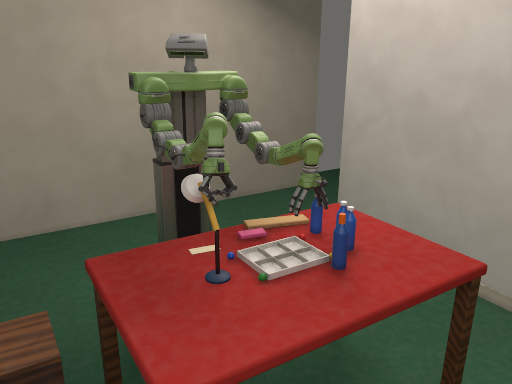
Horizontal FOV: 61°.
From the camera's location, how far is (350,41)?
348.7 centimetres

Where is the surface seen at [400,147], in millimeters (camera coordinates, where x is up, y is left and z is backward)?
(333, -1081, -3230)

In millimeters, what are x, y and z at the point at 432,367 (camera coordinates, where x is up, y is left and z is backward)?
(-898, -903, -2210)

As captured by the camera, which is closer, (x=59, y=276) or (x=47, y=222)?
(x=59, y=276)

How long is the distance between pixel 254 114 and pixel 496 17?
2561 mm

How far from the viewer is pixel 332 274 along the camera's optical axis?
154.8 cm

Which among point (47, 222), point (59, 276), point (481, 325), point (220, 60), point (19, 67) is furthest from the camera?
point (220, 60)

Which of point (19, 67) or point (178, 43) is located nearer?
point (178, 43)

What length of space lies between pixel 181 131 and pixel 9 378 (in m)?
1.259

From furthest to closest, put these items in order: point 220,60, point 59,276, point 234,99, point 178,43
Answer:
point 220,60
point 59,276
point 234,99
point 178,43

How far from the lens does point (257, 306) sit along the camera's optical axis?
4.422 ft

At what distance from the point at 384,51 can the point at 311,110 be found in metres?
1.848

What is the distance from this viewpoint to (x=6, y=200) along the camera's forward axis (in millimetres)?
3570

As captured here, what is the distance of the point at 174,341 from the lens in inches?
46.50

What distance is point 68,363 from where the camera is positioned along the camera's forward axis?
2.215 m

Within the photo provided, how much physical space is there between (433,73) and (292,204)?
1819 millimetres

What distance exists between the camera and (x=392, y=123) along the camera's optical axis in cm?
325.8

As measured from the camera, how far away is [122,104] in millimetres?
3867

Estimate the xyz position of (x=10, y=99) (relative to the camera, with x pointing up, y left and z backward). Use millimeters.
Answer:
(727, 1931, -3397)

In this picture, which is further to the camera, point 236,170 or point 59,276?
point 236,170

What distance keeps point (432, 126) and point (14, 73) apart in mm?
3157

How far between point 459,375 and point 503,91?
65.46 inches

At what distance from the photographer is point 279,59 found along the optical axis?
462.1cm
